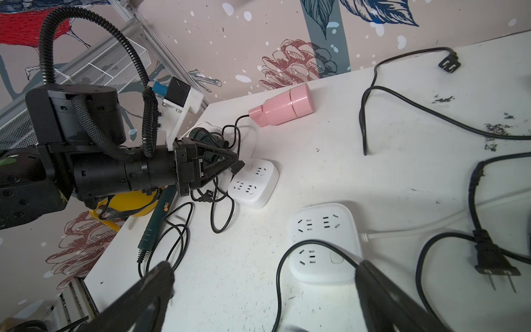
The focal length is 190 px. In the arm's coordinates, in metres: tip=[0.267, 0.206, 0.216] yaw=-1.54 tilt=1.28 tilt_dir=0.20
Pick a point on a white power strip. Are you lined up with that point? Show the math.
White power strip: at (253, 183)
Spot straight below the gripper: (345, 321)
Error right in the image: about -0.116 m
Error up in the image: about 0.210 m
Image right, in the arm's axes = (cos(yaw), sin(yaw)) = (cos(-1.54), sin(-1.54)) = (0.031, -1.000)
Image up, in the arm's axes = (-sin(yaw), cos(yaw)) = (1.000, 0.031)
Move = error right * image right + error up * image up = -0.116 * (0.031, -1.000) + 0.210 * (1.000, 0.031) = (0.206, 0.123) m
Target = tip + move = (0.267, 0.206) + (0.206, 0.123) = (0.473, 0.329) m
Length of the move = sqrt(0.206^2 + 0.123^2) = 0.240 m
Lined up (within 0.02 m)? 0.240 >= 0.02, so no
